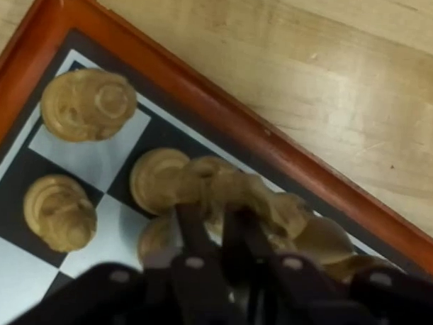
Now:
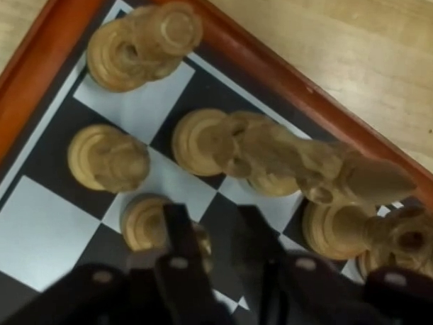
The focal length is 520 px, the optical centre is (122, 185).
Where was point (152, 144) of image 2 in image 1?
[109, 191]
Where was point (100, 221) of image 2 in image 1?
[58, 269]
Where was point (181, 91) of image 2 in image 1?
[137, 138]
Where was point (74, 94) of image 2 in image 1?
[29, 145]
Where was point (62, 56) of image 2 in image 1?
[18, 106]
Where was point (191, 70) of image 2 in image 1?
[147, 117]
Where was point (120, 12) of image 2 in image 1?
[74, 63]
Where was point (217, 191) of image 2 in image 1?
hidden
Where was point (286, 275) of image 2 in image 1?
on the gripper
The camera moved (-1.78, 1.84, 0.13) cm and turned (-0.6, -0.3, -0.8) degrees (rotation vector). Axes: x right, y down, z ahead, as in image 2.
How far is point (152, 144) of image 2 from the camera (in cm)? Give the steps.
In image 1: (109, 191)
Lens distortion: small
Without the rotation = (109, 191) rotated by (0.6, 0.3, 0.8) degrees = (112, 185)
Parallax in y = 185 - 144 = 41 px
Pixels from centre = 185 - 185 = 0 px
Depth = (focal length * move down - pixels from centre * move ahead) / parallax = (520 * 1.84 - 0 * 0.13) / 41 = (956.8 - 0) / 41 = 956.8 / 41 = 23.3 cm
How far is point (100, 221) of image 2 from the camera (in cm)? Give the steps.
In image 1: (58, 269)
Lens distortion: small
Without the rotation = (58, 269) rotated by (0.6, 0.3, 0.8) degrees = (60, 262)
Parallax in y = 262 - 221 = 41 px
Pixels from centre = 262 - 185 = 77 px
Depth = (focal length * move down - pixels from centre * move ahead) / parallax = (520 * 1.84 - 77 * 0.13) / 41 = (956.8 - 10.01) / 41 = 946.79 / 41 = 23.1 cm
